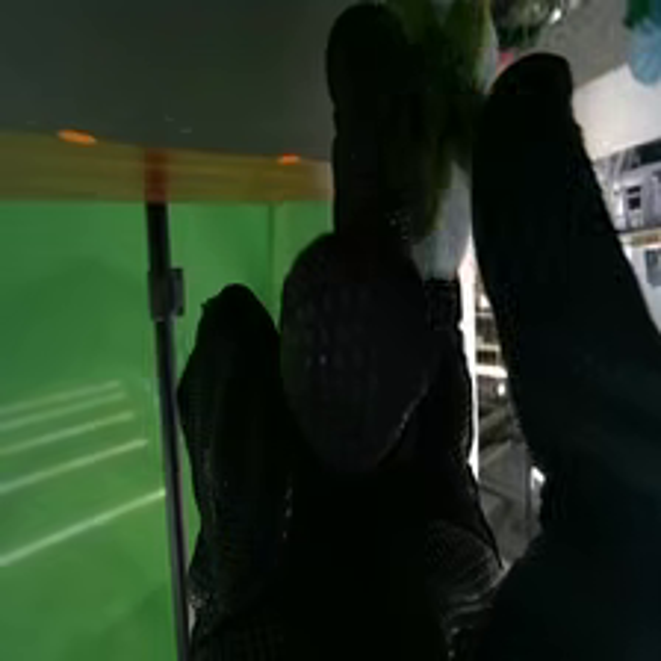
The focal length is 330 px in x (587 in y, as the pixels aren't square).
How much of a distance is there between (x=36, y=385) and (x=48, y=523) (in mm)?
208

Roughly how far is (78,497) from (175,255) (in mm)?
467

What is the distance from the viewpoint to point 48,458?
2.851ft

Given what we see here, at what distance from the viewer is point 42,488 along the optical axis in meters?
0.862

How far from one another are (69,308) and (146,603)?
54.1cm

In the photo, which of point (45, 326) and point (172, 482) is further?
point (45, 326)

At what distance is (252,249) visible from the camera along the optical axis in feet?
4.172

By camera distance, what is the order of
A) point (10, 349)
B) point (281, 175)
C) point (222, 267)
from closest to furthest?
point (281, 175), point (10, 349), point (222, 267)

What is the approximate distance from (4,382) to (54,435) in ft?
0.414

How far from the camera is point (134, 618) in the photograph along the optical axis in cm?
99.8

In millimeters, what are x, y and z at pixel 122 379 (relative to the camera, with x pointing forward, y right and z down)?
(971, -619, 84)

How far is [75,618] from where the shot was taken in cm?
90.6

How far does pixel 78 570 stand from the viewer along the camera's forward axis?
0.911 m

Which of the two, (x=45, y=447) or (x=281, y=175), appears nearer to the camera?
(x=281, y=175)

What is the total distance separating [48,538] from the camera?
86.9 cm

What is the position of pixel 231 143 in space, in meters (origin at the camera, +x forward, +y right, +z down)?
(0.255, -0.078, -0.080)

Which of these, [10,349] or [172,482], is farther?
[10,349]

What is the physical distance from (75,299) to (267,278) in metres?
0.614

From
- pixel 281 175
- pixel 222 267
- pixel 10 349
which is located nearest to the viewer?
pixel 281 175

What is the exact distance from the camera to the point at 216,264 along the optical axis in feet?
3.833

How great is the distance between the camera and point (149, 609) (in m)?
1.027

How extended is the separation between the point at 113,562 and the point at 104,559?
0.024 metres

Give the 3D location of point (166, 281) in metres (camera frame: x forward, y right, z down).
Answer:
(0.364, -0.183, -0.029)
